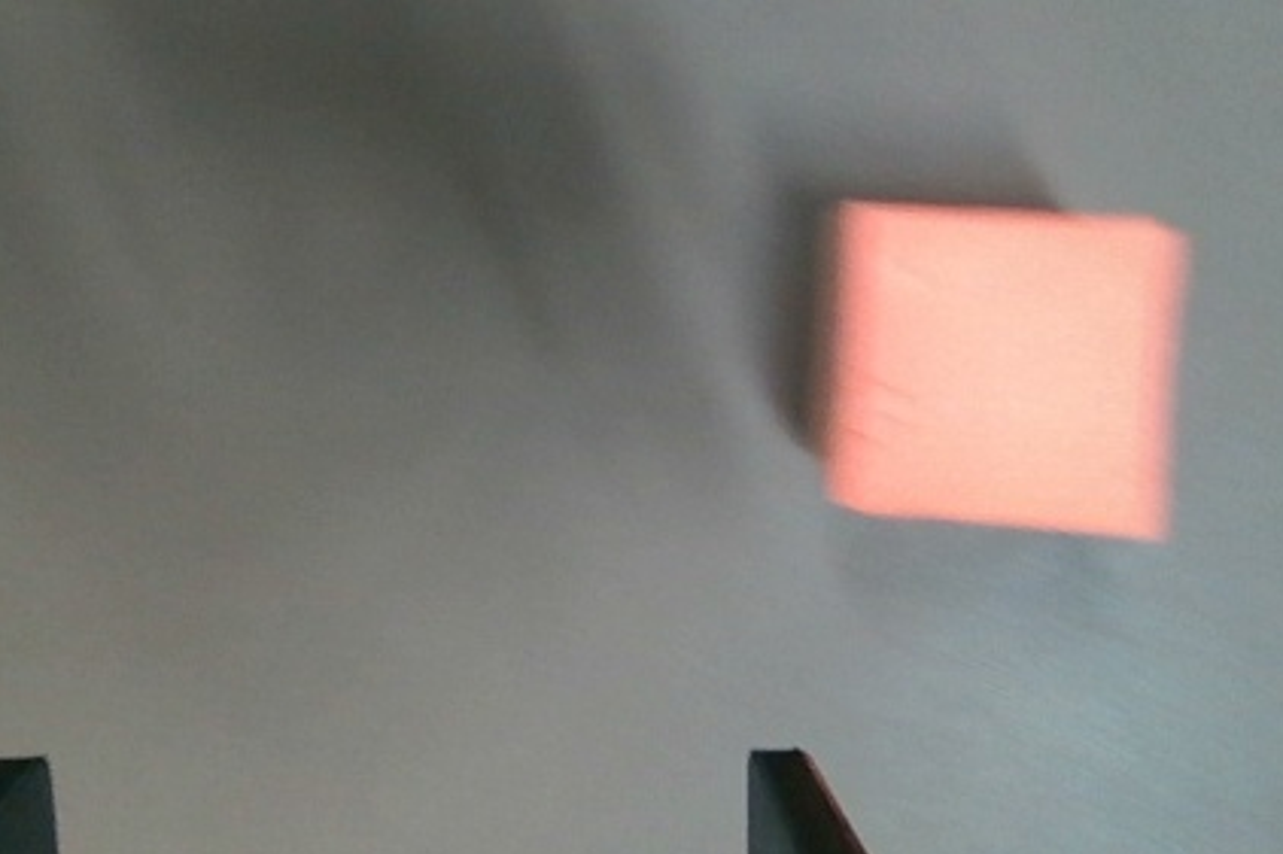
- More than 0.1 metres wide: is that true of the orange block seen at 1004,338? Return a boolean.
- false
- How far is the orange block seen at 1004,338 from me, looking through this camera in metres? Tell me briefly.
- Roughly 0.237 metres from the viewpoint.
